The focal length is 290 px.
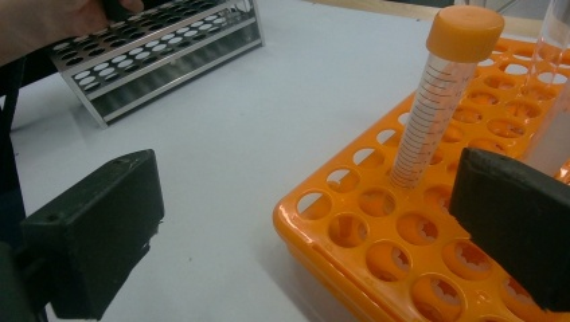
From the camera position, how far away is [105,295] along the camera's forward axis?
0.063 metres

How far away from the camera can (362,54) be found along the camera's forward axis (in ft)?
1.176

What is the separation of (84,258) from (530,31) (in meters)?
0.506

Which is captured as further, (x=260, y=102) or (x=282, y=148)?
(x=260, y=102)

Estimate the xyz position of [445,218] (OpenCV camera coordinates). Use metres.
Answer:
(0.075, 0.027, 0.136)

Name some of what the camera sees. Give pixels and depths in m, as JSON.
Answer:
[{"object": "orange-capped tube", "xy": [444, 94], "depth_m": 0.109}]

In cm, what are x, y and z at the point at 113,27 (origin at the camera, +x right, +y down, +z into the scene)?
(-21.3, -16.6, 36.1)

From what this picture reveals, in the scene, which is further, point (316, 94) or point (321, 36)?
point (321, 36)

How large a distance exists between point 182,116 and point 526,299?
317 mm

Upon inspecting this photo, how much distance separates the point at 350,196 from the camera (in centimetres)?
15.2

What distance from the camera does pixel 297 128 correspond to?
0.278m

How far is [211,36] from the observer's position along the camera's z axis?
368mm

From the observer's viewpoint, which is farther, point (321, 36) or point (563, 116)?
point (321, 36)

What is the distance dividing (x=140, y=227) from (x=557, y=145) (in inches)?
6.45

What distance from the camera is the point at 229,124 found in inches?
11.86

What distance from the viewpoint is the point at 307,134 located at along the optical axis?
0.884 ft

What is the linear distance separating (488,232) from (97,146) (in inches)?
13.79

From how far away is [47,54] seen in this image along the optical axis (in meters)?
0.332
